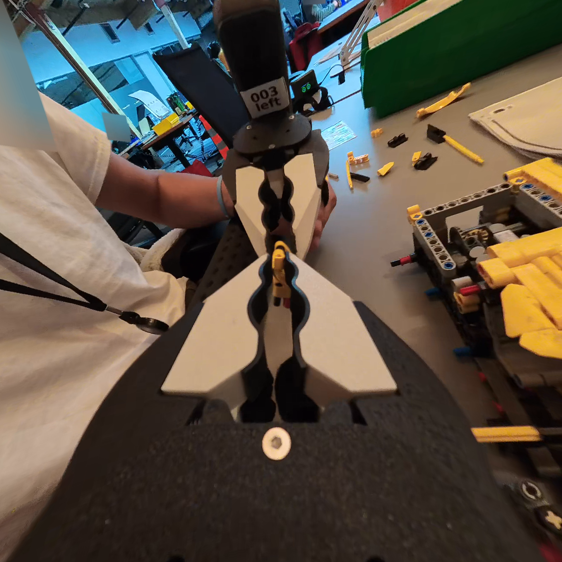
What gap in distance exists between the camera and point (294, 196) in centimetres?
18.1

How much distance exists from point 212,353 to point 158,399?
0.02 meters

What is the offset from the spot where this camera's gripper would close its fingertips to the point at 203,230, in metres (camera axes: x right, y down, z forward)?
(-0.154, -0.086, 0.318)

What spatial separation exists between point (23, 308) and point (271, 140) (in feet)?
0.84

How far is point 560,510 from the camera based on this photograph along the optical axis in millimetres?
86

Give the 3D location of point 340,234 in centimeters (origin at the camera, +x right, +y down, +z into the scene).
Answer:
(7.0, -5.4, 27.7)

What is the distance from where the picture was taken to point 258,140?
0.698ft

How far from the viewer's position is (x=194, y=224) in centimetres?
42.7

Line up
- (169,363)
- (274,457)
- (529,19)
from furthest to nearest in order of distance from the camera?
(529,19) → (169,363) → (274,457)

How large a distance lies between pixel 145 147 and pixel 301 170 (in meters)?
3.63

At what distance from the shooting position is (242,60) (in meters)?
0.17

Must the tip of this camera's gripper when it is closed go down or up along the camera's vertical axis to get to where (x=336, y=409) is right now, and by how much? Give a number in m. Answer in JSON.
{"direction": "down", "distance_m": 0.047}

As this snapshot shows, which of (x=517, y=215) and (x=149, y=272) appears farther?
(x=149, y=272)

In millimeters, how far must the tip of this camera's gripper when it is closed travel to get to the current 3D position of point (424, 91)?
449

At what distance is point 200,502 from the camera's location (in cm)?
4.2

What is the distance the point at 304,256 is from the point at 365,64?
39.8cm

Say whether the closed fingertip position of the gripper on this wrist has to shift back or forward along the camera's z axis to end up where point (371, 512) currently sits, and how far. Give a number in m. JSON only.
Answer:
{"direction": "back", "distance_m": 0.112}

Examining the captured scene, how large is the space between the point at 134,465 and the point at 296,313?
0.07m

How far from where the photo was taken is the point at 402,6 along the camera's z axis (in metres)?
0.69

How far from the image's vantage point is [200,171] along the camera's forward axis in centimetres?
301.5

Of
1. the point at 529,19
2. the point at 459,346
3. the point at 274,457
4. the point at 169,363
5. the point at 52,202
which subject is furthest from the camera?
the point at 529,19

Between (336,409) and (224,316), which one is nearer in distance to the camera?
(336,409)

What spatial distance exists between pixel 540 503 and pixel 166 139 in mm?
3844

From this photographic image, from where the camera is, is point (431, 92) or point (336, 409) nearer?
point (336, 409)

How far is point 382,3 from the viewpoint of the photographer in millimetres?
680

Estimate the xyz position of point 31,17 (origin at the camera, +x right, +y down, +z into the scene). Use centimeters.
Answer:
(-393.6, -415.3, 371.5)

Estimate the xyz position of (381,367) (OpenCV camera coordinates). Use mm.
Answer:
(30, 26, 69)
